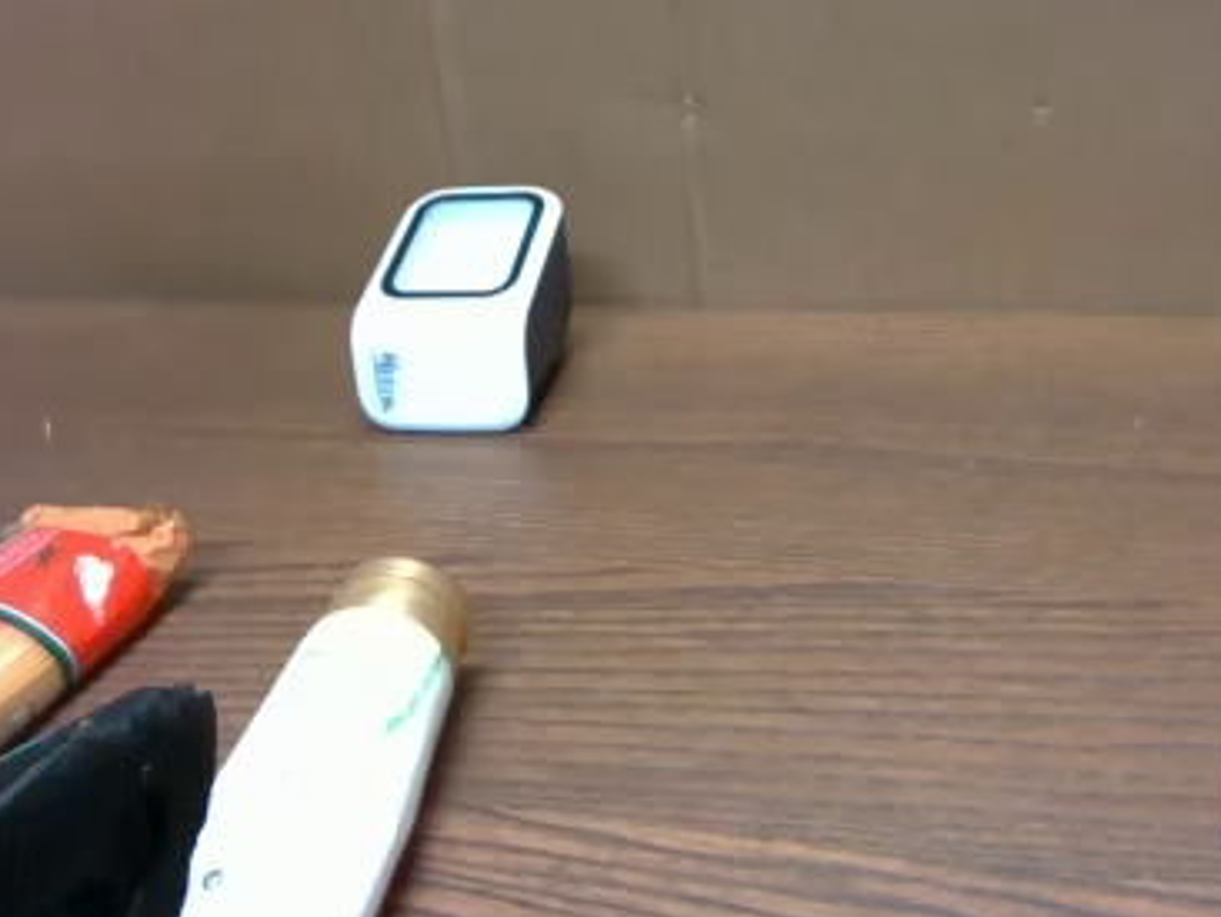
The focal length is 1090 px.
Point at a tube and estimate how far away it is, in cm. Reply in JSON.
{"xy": [315, 795], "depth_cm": 29.0}
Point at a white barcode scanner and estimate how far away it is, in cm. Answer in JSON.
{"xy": [462, 311], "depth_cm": 52.3}
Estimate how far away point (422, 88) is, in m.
0.652
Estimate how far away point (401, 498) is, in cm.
49.0
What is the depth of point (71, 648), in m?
0.378
